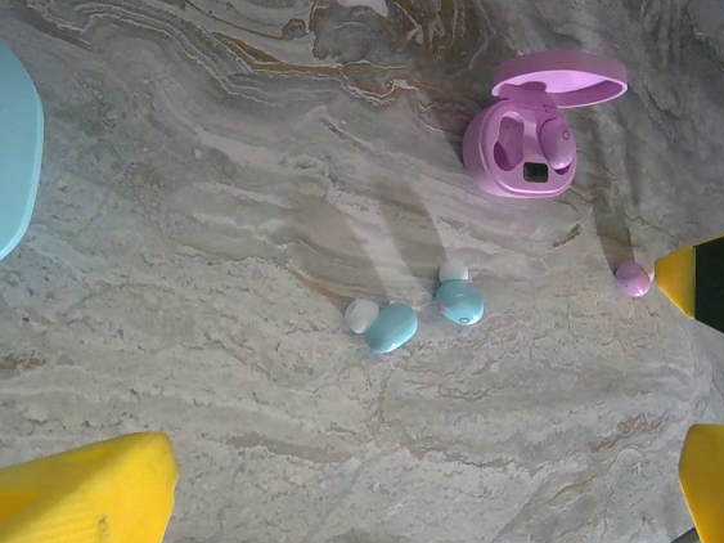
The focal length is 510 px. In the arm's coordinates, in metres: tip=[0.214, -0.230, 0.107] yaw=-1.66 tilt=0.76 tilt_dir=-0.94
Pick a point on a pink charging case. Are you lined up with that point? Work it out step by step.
Pink charging case: pixel (534, 130)
Spot straight below the gripper: (261, 376)
Error right in the picture ≈ 0.111 m
Error up in the picture ≈ 0.097 m
Picture right, in the arm's axes = (cos(yaw), sin(yaw)) = (cos(-1.66), sin(-1.66)) = (-0.089, -0.996)
Picture up, in the arm's axes = (-sin(yaw), cos(yaw)) = (0.996, -0.089)
Move = error right × picture right + error up × picture up = 0.111 × (-0.089, -0.996) + 0.097 × (0.996, -0.089) = (0.087, -0.119) m
Target = tip + move = (0.214, -0.230) + (0.087, -0.119) = (0.301, -0.349) m
Distance to move = √(0.087² + (-0.119)²) = 0.147 m
Lined up (within 0.02 m)? 0.147 ≥ 0.02, so no
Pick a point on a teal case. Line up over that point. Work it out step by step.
Teal case: pixel (12, 149)
Spot straight below the gripper: (261, 376)
Error right in the picture ≈ -0.066 m
Error up in the picture ≈ 0.061 m
Picture right, in the arm's axes = (cos(yaw), sin(yaw)) = (cos(-1.66), sin(-1.66)) = (-0.089, -0.996)
Picture up, in the arm's axes = (-sin(yaw), cos(yaw)) = (0.996, -0.089)
Move = error right × picture right + error up × picture up = -0.066 × (-0.089, -0.996) + 0.061 × (0.996, -0.089) = (0.067, 0.060) m
Target = tip + move = (0.214, -0.230) + (0.067, 0.060) = (0.281, -0.170) m
Distance to move = √(0.067² + 0.060²) = 0.090 m
Lined up to begin with (within 0.02 m)? 0.090 ≥ 0.02, so no
